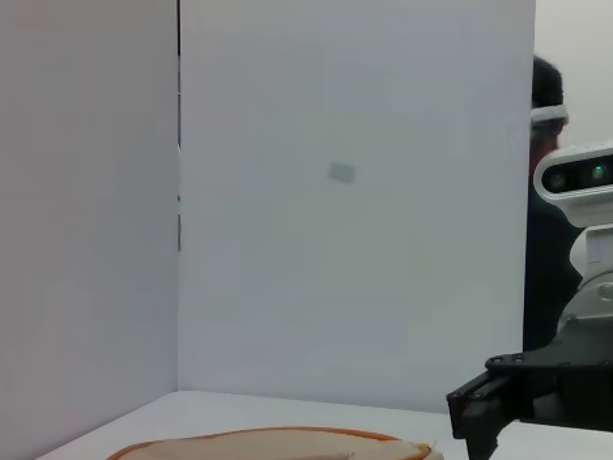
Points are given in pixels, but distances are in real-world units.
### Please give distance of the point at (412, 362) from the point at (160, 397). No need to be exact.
~12 inches

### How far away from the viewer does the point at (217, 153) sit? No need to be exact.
~38 inches

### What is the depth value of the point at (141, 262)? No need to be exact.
~36 inches

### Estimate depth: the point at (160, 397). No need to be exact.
~37 inches

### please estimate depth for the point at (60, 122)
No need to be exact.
~30 inches

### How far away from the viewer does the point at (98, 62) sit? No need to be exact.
~33 inches

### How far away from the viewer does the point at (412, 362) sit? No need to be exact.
~36 inches

